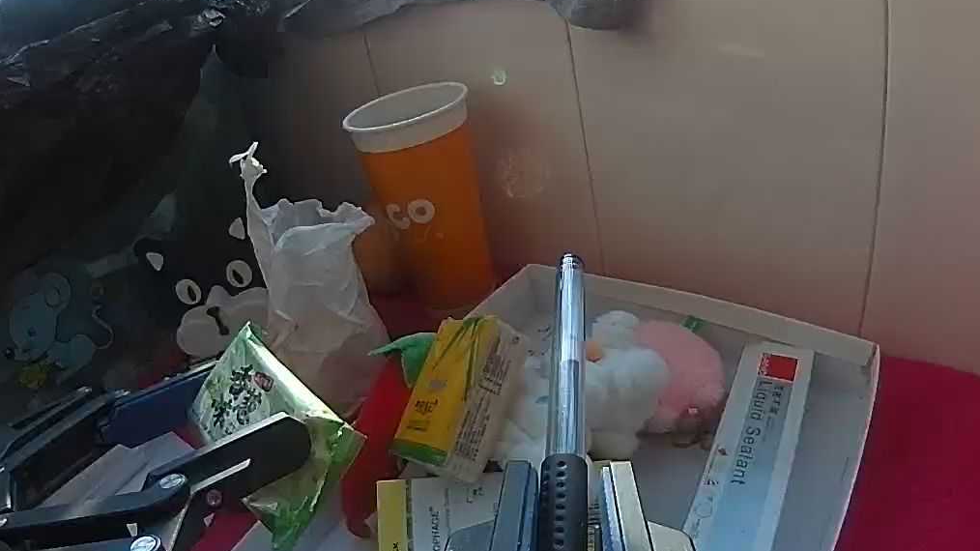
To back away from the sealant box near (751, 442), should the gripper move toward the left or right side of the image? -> left
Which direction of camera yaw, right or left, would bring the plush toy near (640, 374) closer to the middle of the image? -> right
